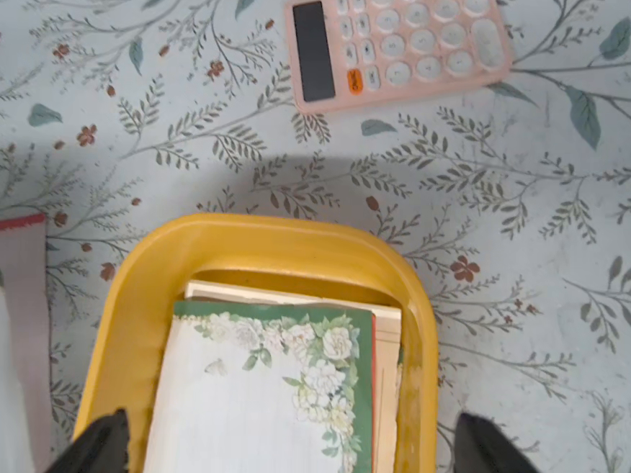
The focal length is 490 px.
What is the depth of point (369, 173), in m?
0.316
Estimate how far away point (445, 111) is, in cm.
31.8
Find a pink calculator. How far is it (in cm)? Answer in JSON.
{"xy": [400, 37], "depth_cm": 32.4}
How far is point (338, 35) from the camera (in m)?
0.334
